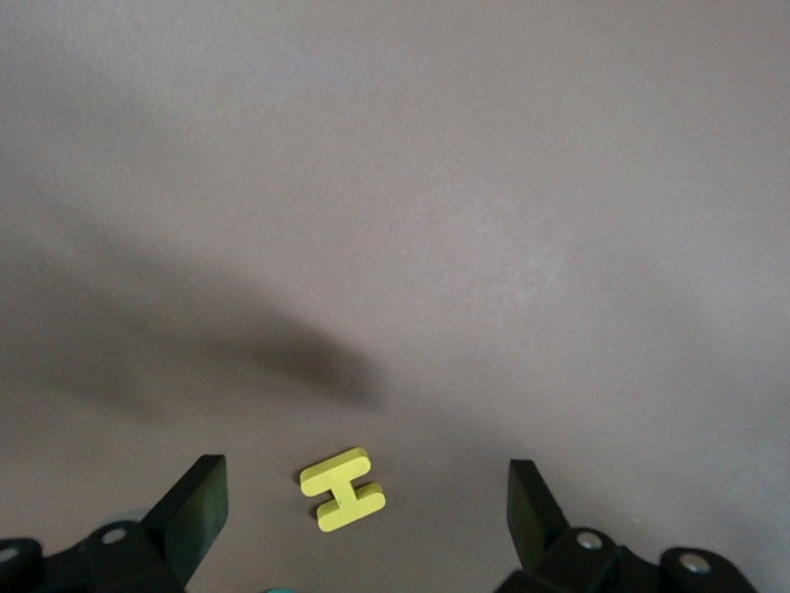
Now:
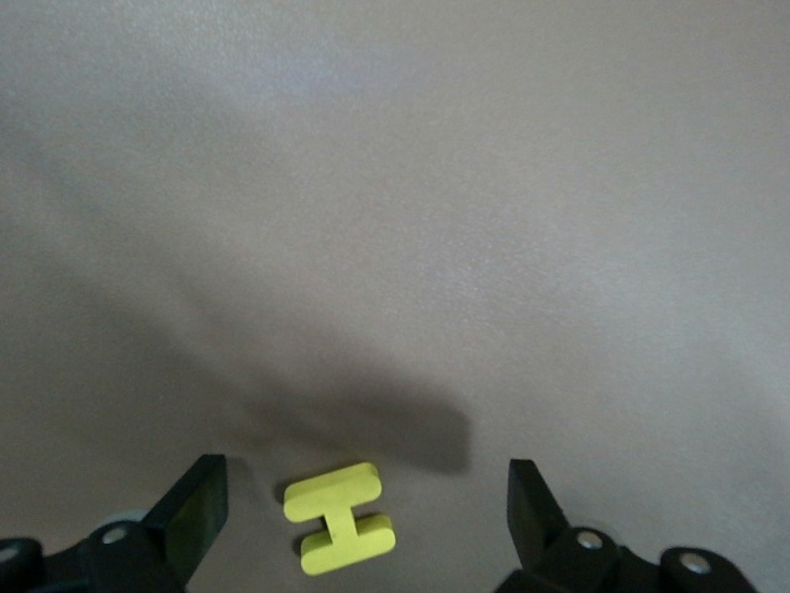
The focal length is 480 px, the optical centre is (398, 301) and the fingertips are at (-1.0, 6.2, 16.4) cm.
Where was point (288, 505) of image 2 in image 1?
[303, 486]
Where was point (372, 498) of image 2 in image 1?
[364, 473]
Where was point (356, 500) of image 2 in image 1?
[353, 476]
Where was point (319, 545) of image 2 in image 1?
[330, 510]
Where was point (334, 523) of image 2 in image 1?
[339, 494]
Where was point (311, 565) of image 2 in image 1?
[326, 524]
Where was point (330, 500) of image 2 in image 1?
[334, 478]
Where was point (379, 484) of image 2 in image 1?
[369, 463]
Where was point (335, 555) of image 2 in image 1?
[342, 516]
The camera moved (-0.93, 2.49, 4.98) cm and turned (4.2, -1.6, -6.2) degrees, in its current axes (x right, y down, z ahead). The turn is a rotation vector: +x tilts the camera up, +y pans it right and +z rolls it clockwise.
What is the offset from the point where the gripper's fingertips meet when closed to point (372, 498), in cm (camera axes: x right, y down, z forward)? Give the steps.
In image 1: (364, 473)
Lens distortion: small
Without the rotation = (364, 473) rotated by (-4.2, 1.6, 6.2) degrees = (356, 509)
Disparity in x = 356 − 372 = -16 px
Pixels from centre = 356 − 398 = -42 px
Depth = (focal length × move right − pixels from centre × move ahead) ÷ disparity = (480 × (-0.93) − (-42) × 4.98) ÷ (-16) = (-446.4 − (-209.16)) ÷ (-16) = -237.24 ÷ (-16) = 14.8 cm
Right of the camera = (x − centre x) × depth ÷ focal length = (372 − 398) × 14.8 ÷ 480 = -0.8 cm
Down from the camera = (y − centre y) × depth ÷ focal length = (498 − 301) × 14.8 ÷ 480 = 6.1 cm
Offset = (right, down, depth) − fingertips = (-0.8, 6.1, 14.8) − (-1.0, 6.2, 16.4) = (0.2, -0.1, -1.6) cm
Would closing now pinch that exact spot? yes
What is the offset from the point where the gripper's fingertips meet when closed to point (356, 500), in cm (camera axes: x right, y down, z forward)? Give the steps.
In image 1: (353, 476)
Lens distortion: small
Without the rotation = (353, 476) rotated by (-4.2, 1.6, 6.2) degrees = (344, 511)
Disparity in x = 344 − 356 = -12 px
Pixels from centre = 344 − 398 = -54 px
Depth = (focal length × move right − pixels from centre × move ahead) ÷ disparity = (480 × (-0.93) − (-54) × 4.98) ÷ (-12) = (-446.4 − (-268.92)) ÷ (-12) = -177.48 ÷ (-12) = 14.8 cm
Right of the camera = (x − centre x) × depth ÷ focal length = (356 − 398) × 14.8 ÷ 480 = -1.3 cm
Down from the camera = (y − centre y) × depth ÷ focal length = (500 − 301) × 14.8 ÷ 480 = 6.1 cm
Offset = (right, down, depth) − fingertips = (-1.3, 6.1, 14.8) − (-1.0, 6.2, 16.4) = (-0.3, -0.1, -1.6) cm
Would closing now pinch that exact spot? yes
